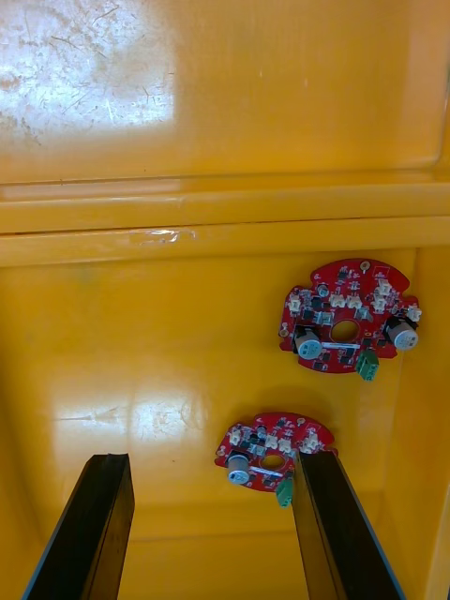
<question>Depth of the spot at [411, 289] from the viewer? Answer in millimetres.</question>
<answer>250 millimetres</answer>
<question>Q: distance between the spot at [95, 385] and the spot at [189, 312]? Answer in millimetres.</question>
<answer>91 millimetres</answer>
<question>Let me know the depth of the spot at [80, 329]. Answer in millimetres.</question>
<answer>256 millimetres</answer>
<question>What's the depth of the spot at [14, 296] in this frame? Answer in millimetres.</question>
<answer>246 millimetres</answer>
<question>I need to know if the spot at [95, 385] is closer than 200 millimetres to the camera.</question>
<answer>no</answer>
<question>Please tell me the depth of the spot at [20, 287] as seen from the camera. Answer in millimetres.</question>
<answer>244 millimetres</answer>
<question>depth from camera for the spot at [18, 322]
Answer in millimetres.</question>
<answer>252 millimetres</answer>
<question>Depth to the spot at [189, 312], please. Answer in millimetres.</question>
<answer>254 millimetres</answer>
